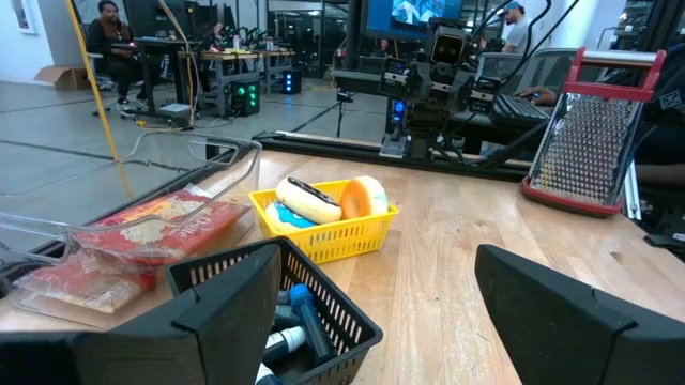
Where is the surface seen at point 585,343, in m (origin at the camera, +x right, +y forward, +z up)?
(0.045, 0.064, -0.028)

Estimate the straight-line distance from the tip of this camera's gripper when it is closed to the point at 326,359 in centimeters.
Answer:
17.7

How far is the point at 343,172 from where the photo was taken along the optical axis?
26.62 inches

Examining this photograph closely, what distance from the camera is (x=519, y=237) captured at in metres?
0.484

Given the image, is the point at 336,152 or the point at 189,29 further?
the point at 189,29

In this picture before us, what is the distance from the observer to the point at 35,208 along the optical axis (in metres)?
2.052

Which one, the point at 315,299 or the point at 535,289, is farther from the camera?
the point at 315,299

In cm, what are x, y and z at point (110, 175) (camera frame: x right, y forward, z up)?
(-176.2, 258.3, 15.8)

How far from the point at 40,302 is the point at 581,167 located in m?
0.729

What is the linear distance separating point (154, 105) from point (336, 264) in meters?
4.326

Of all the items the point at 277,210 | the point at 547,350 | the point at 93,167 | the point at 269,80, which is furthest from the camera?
the point at 269,80

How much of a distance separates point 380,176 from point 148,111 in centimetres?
409.5

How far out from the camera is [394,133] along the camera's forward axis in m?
0.857

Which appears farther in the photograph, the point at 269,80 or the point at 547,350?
the point at 269,80

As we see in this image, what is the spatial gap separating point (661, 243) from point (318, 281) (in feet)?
1.683

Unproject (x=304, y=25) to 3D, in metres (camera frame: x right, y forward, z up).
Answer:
(-0.575, 4.860, 2.420)

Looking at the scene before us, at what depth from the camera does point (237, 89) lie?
14.479 feet

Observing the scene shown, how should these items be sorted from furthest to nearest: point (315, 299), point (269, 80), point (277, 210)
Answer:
1. point (269, 80)
2. point (277, 210)
3. point (315, 299)

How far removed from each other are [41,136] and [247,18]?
270.1cm

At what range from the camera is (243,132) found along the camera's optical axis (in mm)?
3821

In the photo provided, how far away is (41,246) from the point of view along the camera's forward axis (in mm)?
355

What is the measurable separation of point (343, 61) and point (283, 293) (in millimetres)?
1080

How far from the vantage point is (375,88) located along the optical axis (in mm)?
1154

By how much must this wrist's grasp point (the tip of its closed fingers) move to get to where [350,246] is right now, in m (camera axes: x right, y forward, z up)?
(-0.004, 0.289, -0.038)

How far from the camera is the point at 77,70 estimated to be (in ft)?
15.315

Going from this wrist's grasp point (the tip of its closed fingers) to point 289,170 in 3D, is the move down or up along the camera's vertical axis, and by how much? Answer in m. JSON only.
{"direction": "up", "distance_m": 0.070}

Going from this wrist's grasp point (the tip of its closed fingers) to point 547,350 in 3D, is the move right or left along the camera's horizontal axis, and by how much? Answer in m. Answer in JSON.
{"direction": "right", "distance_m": 0.034}
